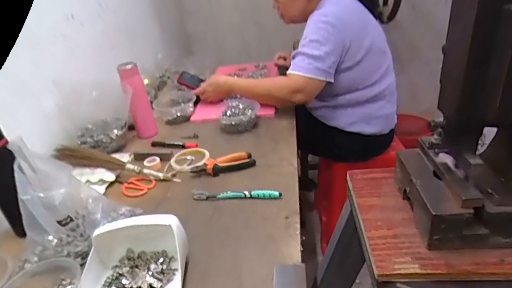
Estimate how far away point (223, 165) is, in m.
0.790
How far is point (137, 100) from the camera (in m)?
0.941
